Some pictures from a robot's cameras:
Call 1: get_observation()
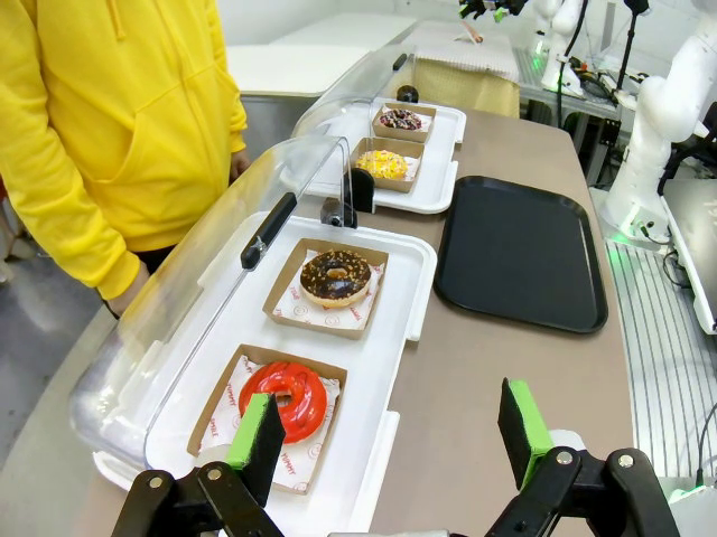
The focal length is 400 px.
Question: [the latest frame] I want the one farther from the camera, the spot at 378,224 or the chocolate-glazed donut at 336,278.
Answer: The spot at 378,224

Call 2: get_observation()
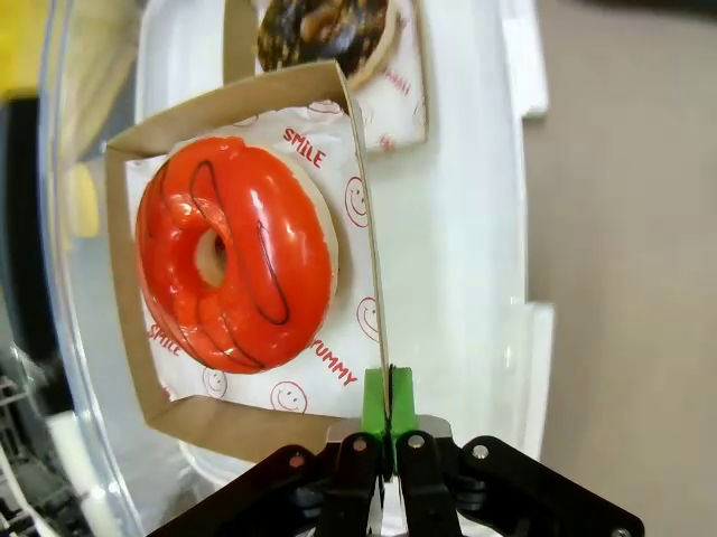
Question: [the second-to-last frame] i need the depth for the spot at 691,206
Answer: 82.2 cm

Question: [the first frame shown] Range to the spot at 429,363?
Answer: 47.9 cm

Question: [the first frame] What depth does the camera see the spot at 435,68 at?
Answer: 145.9 cm

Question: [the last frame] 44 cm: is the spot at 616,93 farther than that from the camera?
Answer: No

